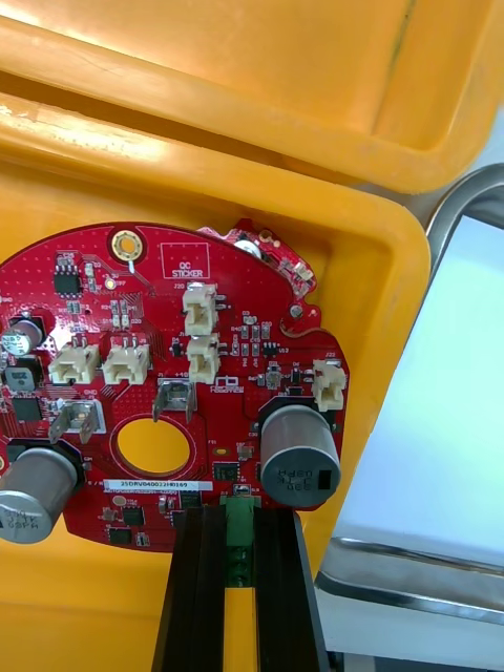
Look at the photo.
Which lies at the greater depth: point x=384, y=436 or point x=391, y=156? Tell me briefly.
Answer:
That's point x=384, y=436.
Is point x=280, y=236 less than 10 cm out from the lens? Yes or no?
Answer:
No
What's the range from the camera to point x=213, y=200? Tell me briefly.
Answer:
I'd say 15.7 cm.
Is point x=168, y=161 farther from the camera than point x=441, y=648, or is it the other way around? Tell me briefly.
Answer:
Looks like point x=441, y=648.
